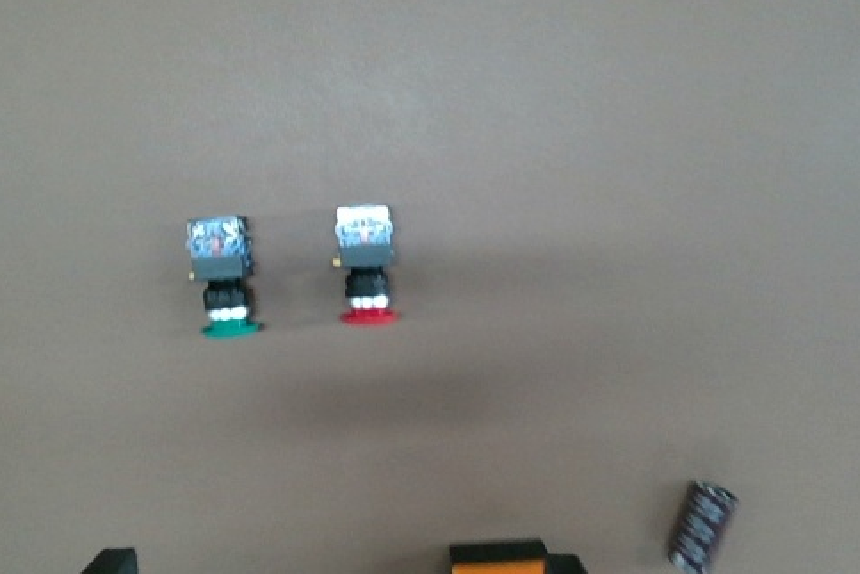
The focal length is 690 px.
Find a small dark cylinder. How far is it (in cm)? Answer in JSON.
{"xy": [702, 526], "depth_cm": 48.8}
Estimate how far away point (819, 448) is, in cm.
50.1
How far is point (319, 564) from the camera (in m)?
0.518
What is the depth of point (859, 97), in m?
0.451
